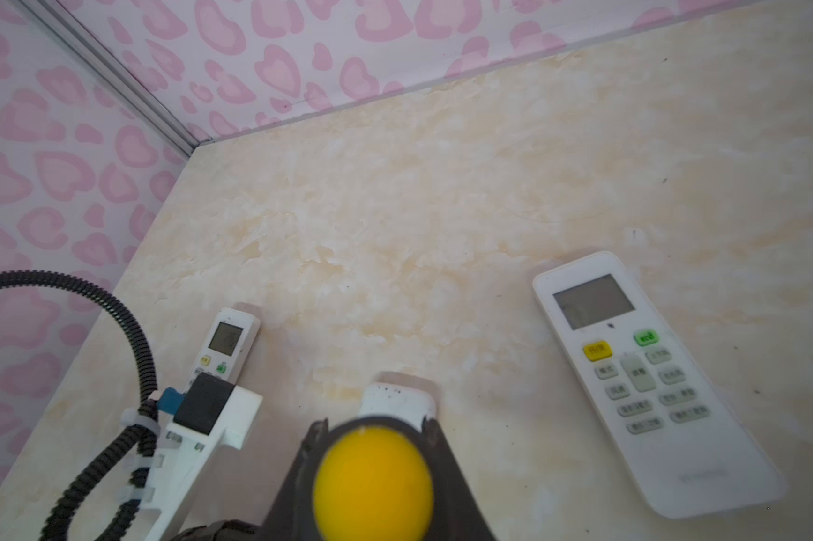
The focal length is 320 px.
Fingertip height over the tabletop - 144 millimeters
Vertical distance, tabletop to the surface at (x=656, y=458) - 16 millimeters
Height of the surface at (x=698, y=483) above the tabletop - 16 millimeters
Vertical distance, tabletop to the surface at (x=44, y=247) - 74 millimeters
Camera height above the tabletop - 242 millimeters
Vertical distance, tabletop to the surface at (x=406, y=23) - 56 millimeters
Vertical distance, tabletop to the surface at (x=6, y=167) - 160 millimeters
